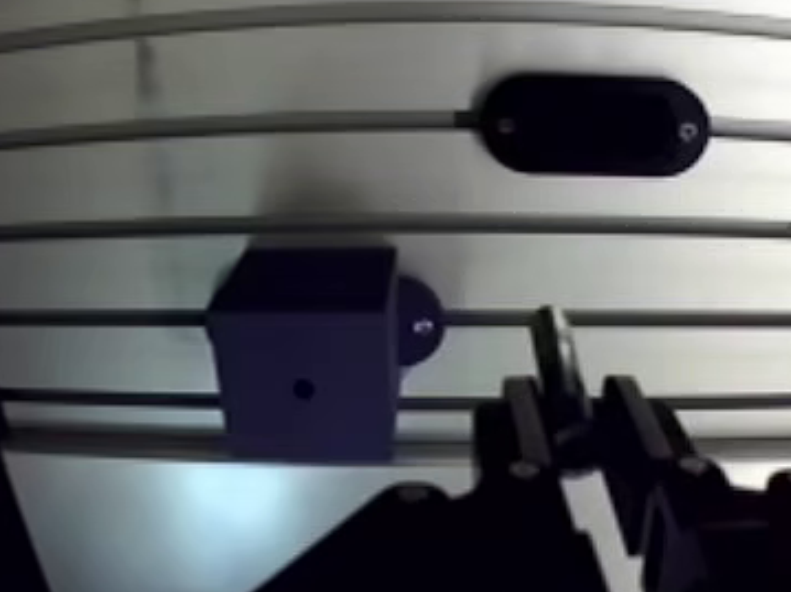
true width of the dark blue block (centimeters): 8
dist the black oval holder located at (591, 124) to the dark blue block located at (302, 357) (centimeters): 16
